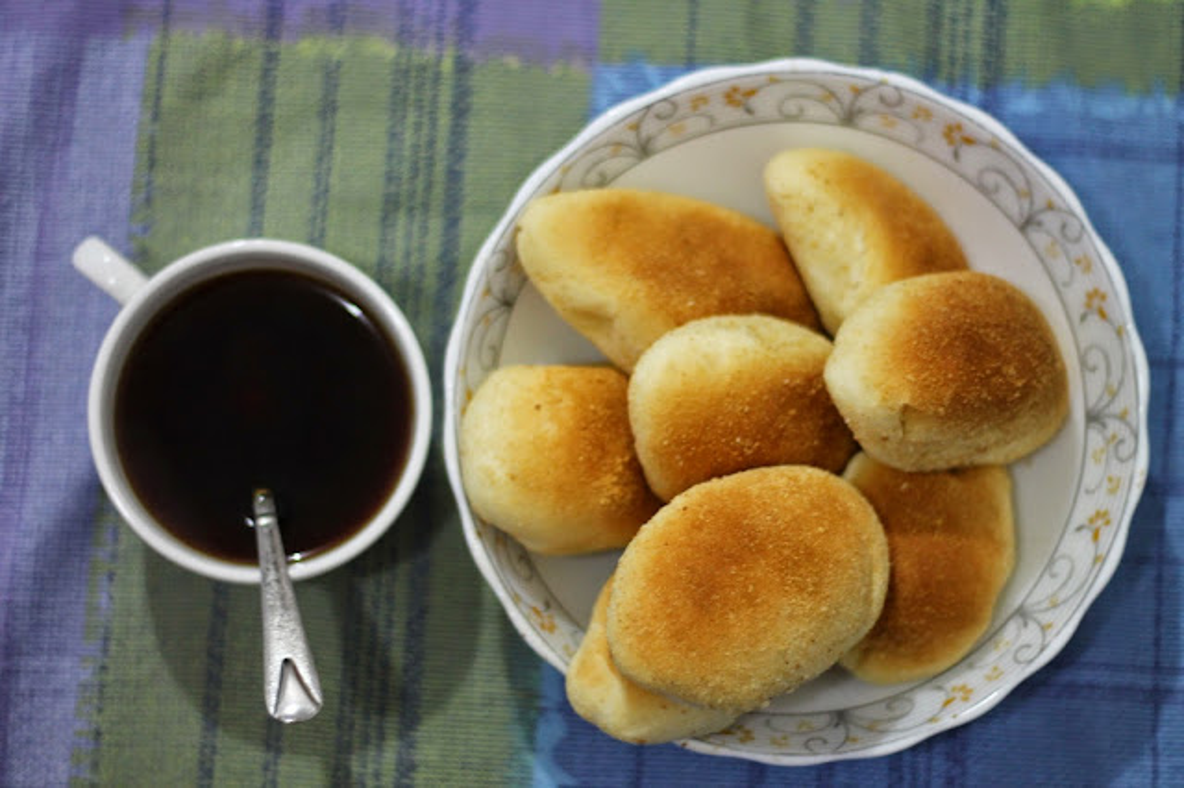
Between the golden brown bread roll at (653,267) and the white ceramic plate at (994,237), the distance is 0.099 metres.
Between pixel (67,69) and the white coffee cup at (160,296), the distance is 0.093 metres.
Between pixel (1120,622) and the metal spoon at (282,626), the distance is 0.244 metres.
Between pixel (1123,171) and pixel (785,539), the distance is 0.167 metres.
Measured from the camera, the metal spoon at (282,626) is 0.477 metres away.
